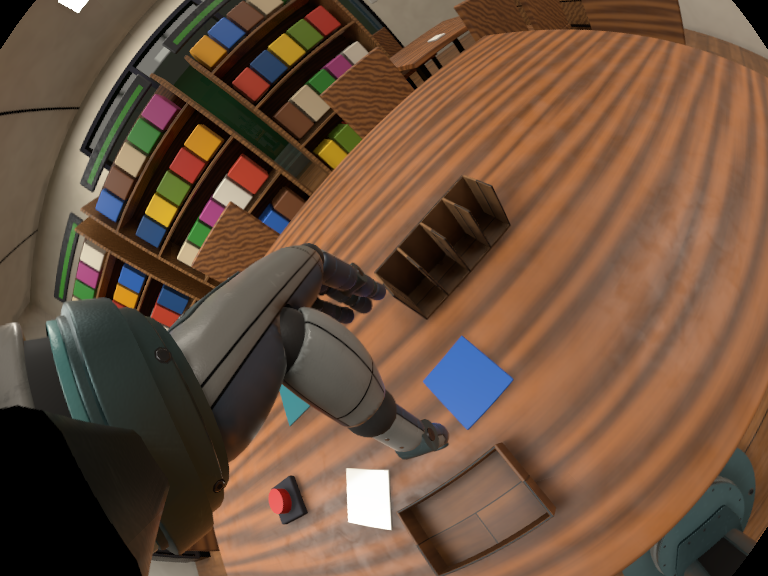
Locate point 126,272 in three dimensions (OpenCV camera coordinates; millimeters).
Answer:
(-2309, -139, 1665)

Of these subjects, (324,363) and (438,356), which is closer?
(324,363)

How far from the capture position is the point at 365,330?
394 mm

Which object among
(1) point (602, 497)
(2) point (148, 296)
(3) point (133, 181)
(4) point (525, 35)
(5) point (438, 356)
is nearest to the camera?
(1) point (602, 497)

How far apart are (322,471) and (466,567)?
0.237 m

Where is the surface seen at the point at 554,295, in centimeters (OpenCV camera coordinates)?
(17.8, 0.8, 24.6)

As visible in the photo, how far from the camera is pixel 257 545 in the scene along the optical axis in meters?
0.317

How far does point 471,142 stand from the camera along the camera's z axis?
1.417 feet

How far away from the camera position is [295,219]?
2.538ft

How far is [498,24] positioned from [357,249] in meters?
1.307

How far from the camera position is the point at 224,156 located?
6.281ft

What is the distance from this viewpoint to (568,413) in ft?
0.621

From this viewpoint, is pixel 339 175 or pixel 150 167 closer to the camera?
pixel 339 175

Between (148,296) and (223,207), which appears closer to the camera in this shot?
(223,207)

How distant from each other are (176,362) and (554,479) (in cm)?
27.9

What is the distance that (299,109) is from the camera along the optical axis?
1835 millimetres

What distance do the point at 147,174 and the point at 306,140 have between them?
1.373 meters

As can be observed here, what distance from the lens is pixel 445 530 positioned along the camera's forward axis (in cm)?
19.5

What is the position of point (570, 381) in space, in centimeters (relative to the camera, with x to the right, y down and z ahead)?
(17.3, 8.7, 20.1)

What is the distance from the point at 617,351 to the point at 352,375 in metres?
0.247

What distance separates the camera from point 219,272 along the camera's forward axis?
1.243 meters

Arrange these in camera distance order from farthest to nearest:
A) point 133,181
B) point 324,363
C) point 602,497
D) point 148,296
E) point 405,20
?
point 405,20 → point 148,296 → point 133,181 → point 602,497 → point 324,363

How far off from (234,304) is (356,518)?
342mm
